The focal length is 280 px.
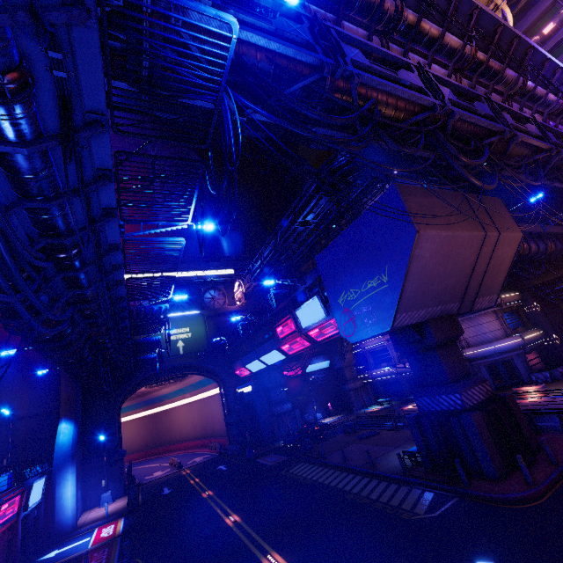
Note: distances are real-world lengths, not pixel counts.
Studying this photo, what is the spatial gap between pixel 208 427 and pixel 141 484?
15504 mm

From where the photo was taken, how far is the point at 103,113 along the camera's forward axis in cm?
569

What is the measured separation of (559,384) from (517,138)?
2392 cm

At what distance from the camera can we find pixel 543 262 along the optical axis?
25.6 m

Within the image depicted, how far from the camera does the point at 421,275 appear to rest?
542 inches

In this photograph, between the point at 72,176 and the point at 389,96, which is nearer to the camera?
the point at 72,176

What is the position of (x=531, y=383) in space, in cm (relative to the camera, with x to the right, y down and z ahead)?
(2510, 1019, 2823)

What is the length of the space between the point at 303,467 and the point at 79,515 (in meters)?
20.8

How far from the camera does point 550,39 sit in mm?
33625

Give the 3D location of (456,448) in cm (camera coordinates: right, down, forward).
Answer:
(863, 824, 1391)

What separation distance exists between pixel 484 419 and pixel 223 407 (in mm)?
34178

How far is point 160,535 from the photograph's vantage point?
17.0m

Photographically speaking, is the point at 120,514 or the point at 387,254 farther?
the point at 120,514

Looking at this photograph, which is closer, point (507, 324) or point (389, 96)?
point (389, 96)

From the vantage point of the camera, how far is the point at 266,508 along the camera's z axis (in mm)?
16578

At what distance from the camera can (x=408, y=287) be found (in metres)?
13.6

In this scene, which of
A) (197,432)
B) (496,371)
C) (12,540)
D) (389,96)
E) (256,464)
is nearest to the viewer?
(389,96)

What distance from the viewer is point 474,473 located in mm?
13281

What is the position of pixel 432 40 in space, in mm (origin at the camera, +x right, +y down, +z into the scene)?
(6243, -9992, 11648)

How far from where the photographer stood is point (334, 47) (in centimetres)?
859

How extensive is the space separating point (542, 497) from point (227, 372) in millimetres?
32463

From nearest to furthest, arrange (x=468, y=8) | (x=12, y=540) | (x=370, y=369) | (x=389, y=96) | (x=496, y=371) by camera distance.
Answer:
(x=389, y=96) < (x=468, y=8) < (x=12, y=540) < (x=496, y=371) < (x=370, y=369)

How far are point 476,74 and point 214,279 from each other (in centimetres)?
3752
